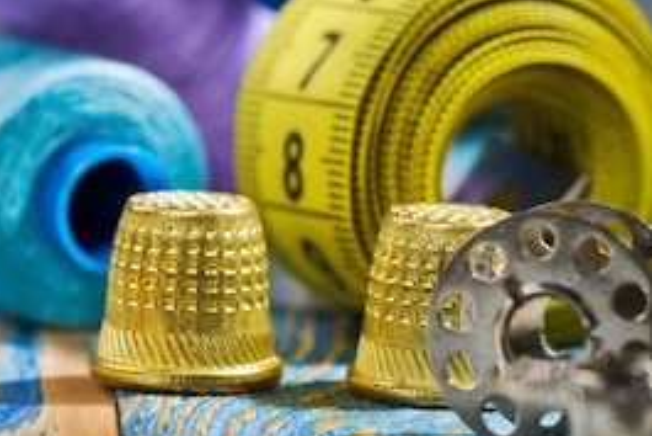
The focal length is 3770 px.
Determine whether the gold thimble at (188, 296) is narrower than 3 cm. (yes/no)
yes
